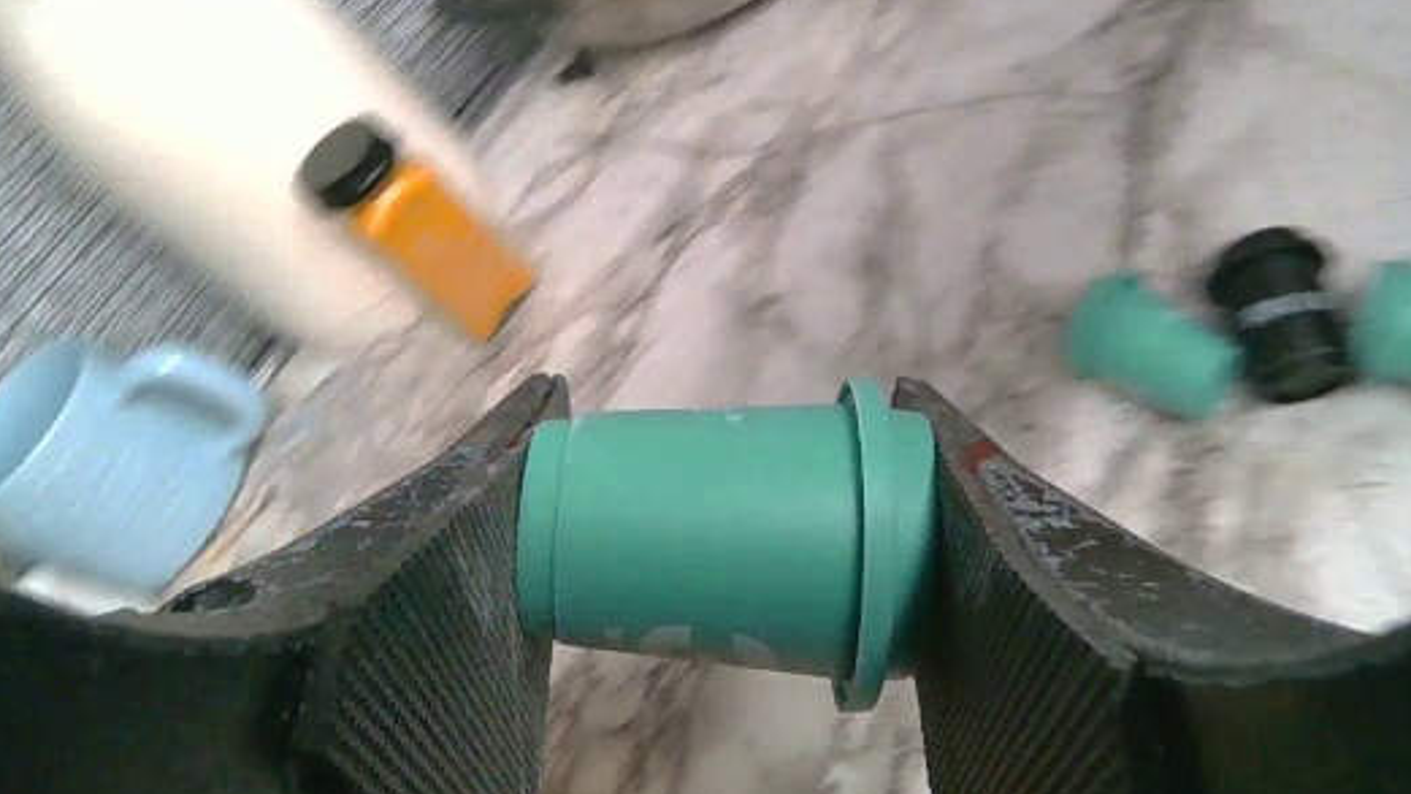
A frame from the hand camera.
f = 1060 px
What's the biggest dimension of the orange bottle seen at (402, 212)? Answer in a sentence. The real-world length of the orange bottle seen at (402, 212) comes to approximately 0.108 metres.
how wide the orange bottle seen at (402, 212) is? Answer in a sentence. The breadth of the orange bottle seen at (402, 212) is about 0.037 metres.
